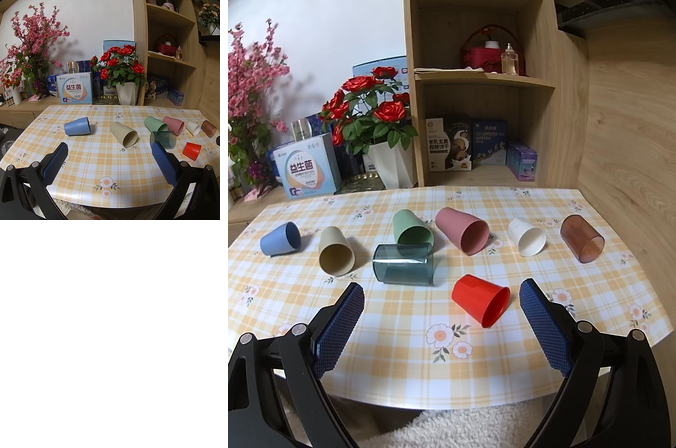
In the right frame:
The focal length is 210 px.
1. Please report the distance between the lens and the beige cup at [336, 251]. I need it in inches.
15.5 inches
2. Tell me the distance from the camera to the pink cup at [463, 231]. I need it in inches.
14.8 inches
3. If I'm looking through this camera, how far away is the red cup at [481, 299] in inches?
10.4 inches
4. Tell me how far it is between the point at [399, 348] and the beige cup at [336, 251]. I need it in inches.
9.7 inches
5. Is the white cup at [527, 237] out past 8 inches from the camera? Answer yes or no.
Yes
